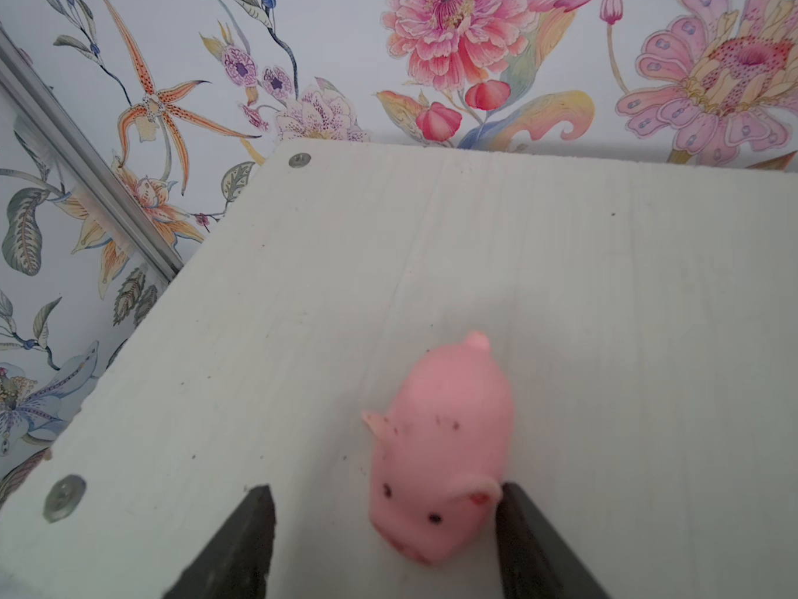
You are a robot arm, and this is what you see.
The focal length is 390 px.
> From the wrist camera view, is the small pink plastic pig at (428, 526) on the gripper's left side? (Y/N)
N.
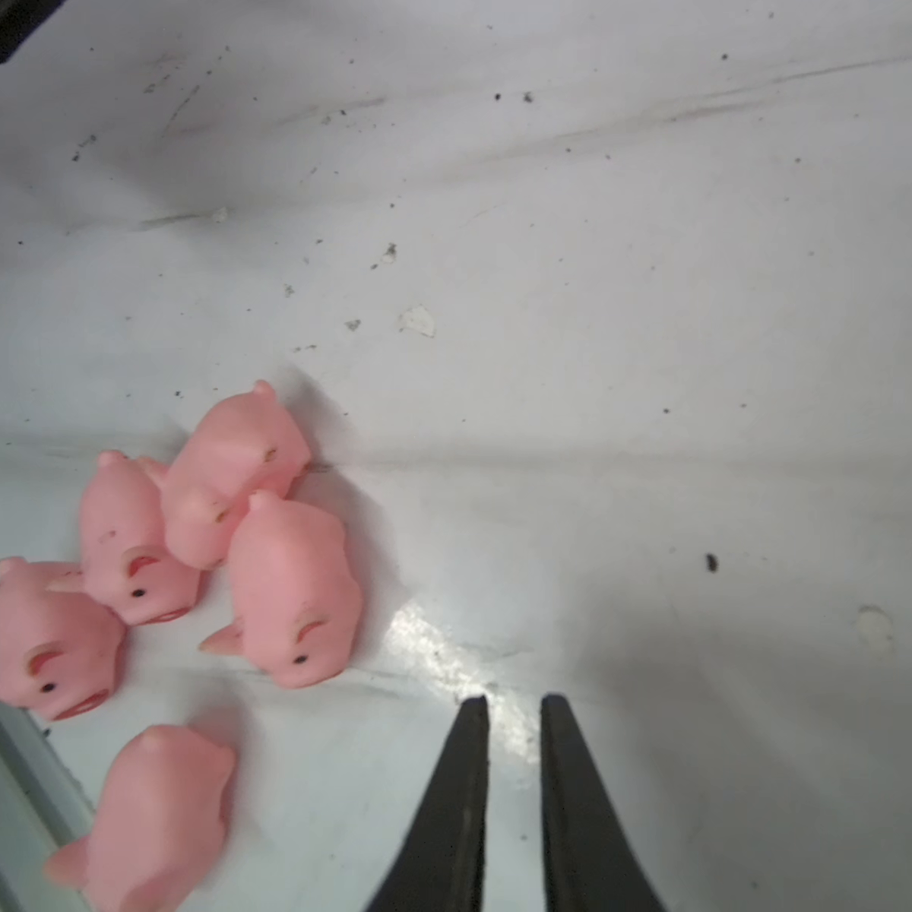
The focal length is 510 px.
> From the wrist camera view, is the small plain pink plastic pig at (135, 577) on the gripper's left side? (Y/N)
Y.
